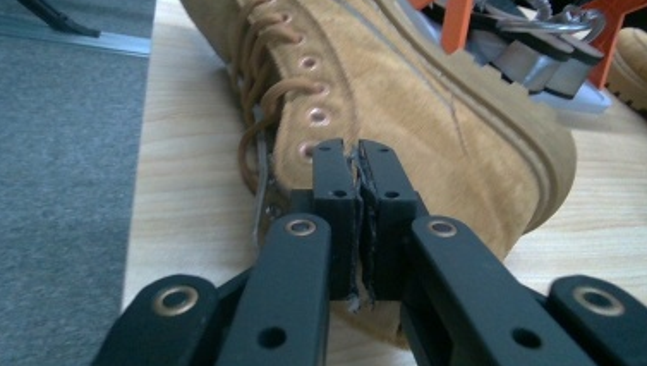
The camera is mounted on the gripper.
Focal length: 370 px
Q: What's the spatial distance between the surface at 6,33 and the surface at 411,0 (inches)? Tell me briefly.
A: Close to 46.4 in.
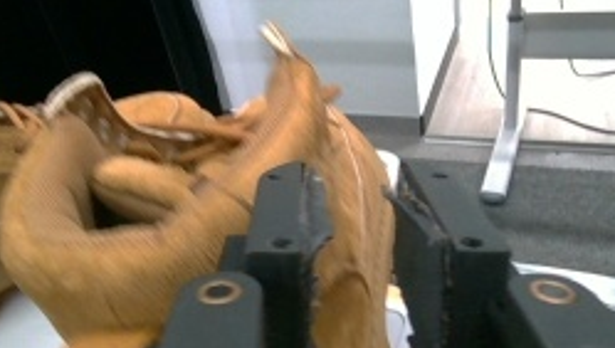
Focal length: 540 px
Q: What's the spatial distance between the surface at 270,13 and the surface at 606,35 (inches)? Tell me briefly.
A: Close to 38.7 in.
